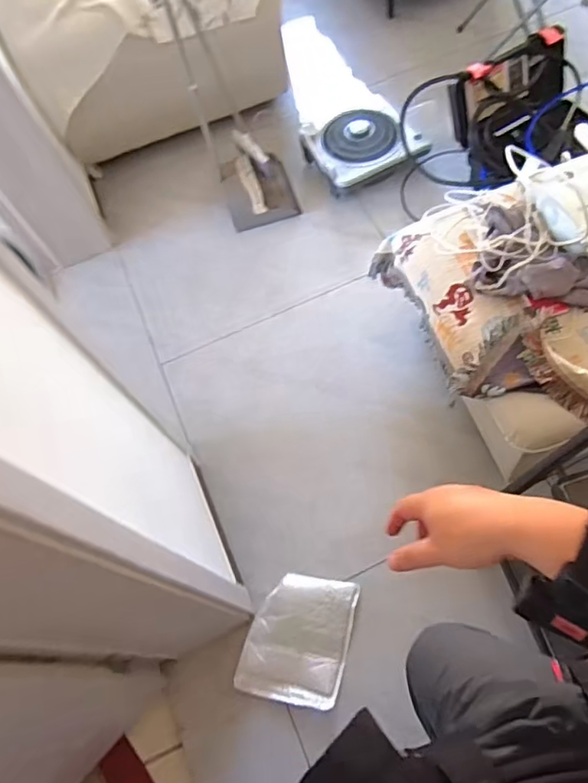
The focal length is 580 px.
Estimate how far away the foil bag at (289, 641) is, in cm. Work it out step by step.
Opposite edges: (312, 576), (284, 704)
Physical size ≈ 29.9 cm
Apparent size = √((312 − 284)² + (704 − 576)²) = 131 px
Distance = focal length × physical size / apparent size = 580 × 29.9 / 131 = 132.4 cm
